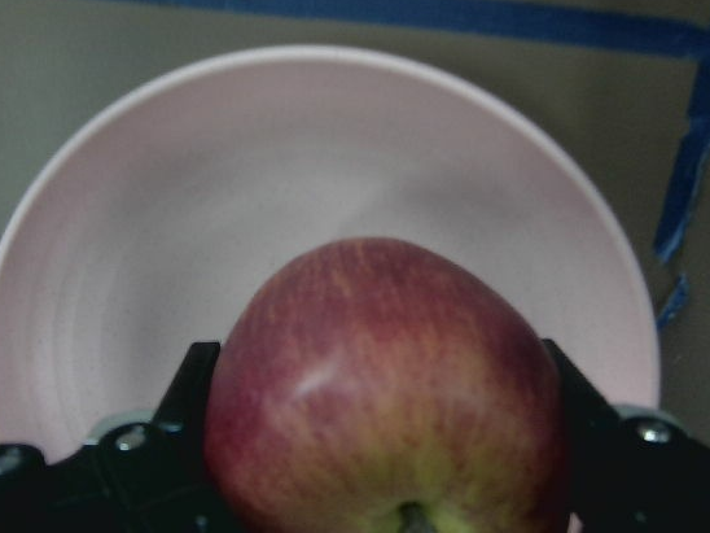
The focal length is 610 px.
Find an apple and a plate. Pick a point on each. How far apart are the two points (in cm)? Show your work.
Apple: at (386, 397), depth ≈ 9.7 cm
Plate: at (245, 160), depth ≈ 17.8 cm
Difference in the image plane ≈ 5.7 cm
Depth difference = 17.8 − 9.7 = 8.1 cm
Straight-line distance = √(difference in the image plane² + depth difference²) = √(5.7² + 8.1²) = 9.9 cm
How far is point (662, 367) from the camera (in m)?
0.194
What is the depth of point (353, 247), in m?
0.129
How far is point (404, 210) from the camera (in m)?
0.182
